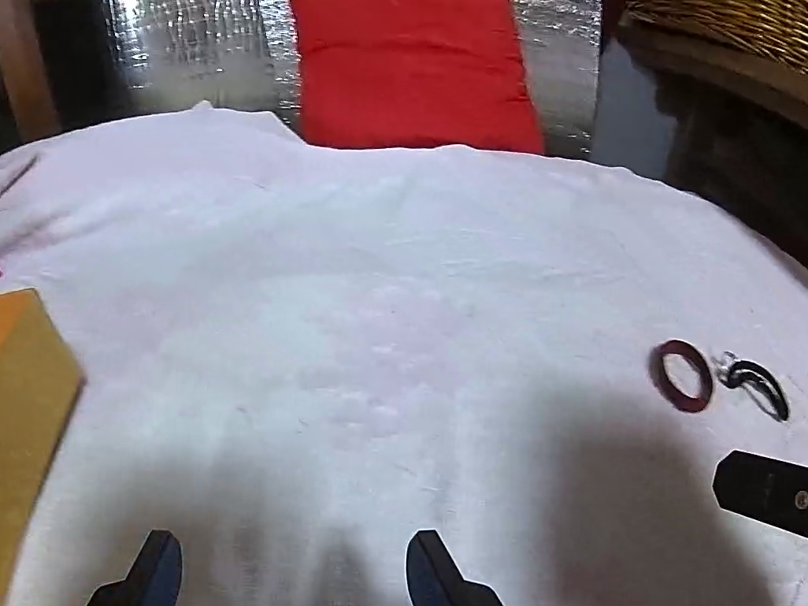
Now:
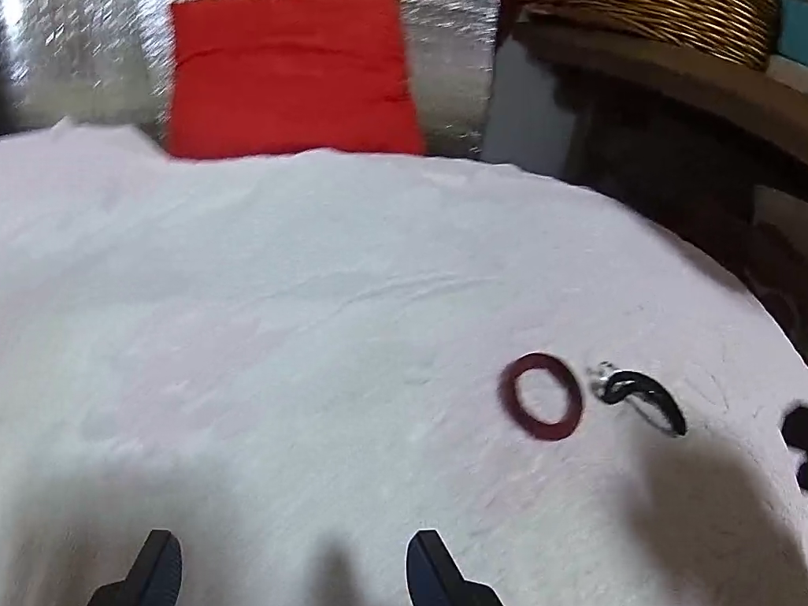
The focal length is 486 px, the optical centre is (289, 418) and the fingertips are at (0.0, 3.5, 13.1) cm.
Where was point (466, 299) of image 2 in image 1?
[613, 291]
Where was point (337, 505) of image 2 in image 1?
[539, 460]
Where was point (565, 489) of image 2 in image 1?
[704, 453]
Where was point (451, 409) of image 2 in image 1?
[616, 381]
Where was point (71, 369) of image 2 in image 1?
[271, 330]
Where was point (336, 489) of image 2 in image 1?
[539, 444]
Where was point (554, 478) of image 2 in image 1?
[695, 444]
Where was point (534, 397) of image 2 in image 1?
[676, 376]
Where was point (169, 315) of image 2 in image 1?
[361, 287]
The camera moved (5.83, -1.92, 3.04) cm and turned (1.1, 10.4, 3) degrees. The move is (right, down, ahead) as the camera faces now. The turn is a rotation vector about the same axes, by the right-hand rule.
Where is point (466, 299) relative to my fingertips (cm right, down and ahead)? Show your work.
Same point in image 1: (613, 291)
Lens distortion: too large to triangulate
Depth ≈ 28.4 cm
Right of the camera ≈ 11.1 cm
Down from the camera ≈ -7.4 cm
From the fingertips = (right, down, depth) - fingertips = (11.1, -7.4, 28.4) - (0.0, 3.5, 13.1) = (11.1, -10.9, 15.3) cm
Would the fingertips close on that exact spot? no
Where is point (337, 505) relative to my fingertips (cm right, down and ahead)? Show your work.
Same point in image 1: (539, 460)
Lens distortion: too large to triangulate
Depth ≈ 18.3 cm
Right of the camera = (x - centre x) · depth / focal length = (337 - 289) · 18.3 / 486 = 1.8 cm
Down from the camera = (y - centre y) · depth / focal length = (505 - 418) · 18.3 / 486 = 3.3 cm
From the fingertips = (right, down, depth) - fingertips = (1.8, 3.3, 18.3) - (0.0, 3.5, 13.1) = (1.8, -0.2, 5.2) cm
Would the fingertips close on that exact spot? no
